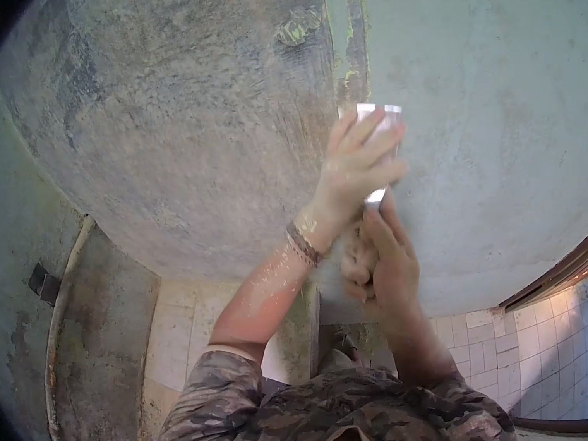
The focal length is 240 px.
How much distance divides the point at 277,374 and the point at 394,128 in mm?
640

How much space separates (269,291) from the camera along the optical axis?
11.23 inches

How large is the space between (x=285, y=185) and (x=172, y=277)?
0.693 m

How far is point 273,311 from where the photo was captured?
11.25 inches

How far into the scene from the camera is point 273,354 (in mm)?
597

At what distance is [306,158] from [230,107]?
0.400ft

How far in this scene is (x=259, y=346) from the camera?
0.300 m

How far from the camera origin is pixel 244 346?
0.279 meters

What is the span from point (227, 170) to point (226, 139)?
0.058 m

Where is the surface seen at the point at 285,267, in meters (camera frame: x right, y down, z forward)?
(-0.010, 0.057, 0.283)

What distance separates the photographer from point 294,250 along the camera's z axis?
28.2 cm

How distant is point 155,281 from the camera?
2.512ft

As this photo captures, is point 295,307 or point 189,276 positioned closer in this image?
point 295,307

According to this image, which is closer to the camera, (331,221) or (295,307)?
(331,221)

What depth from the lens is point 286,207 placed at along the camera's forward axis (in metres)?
0.399

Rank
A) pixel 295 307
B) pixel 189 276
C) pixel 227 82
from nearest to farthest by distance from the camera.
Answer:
pixel 227 82
pixel 295 307
pixel 189 276

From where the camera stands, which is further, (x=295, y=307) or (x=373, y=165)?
(x=295, y=307)

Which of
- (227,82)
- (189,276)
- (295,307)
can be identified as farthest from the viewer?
(189,276)

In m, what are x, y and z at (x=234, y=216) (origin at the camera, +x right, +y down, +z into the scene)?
(-0.111, -0.009, 0.435)

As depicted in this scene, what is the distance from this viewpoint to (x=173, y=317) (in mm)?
720

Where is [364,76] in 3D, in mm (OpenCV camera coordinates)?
(69, -150, 207)

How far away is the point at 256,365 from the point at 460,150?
391 millimetres

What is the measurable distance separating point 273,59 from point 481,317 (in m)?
1.677
